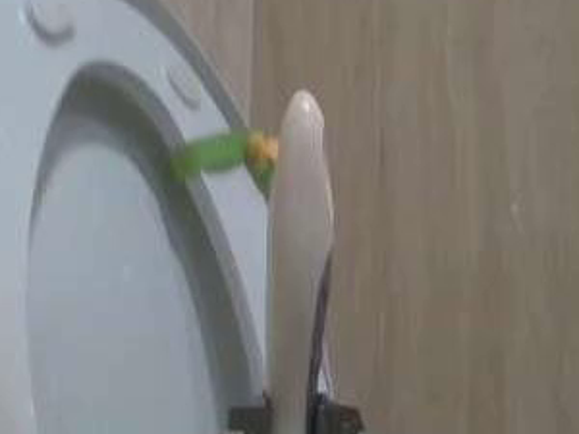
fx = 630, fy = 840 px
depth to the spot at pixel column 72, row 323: 47.2 cm
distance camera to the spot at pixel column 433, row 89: 91.2 cm
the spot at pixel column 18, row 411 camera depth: 34.1 cm
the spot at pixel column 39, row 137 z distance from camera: 42.2 cm
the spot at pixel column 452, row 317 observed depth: 84.5 cm
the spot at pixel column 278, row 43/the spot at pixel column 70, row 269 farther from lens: the spot at pixel column 278, row 43
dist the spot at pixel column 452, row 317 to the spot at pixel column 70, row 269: 53.5 cm
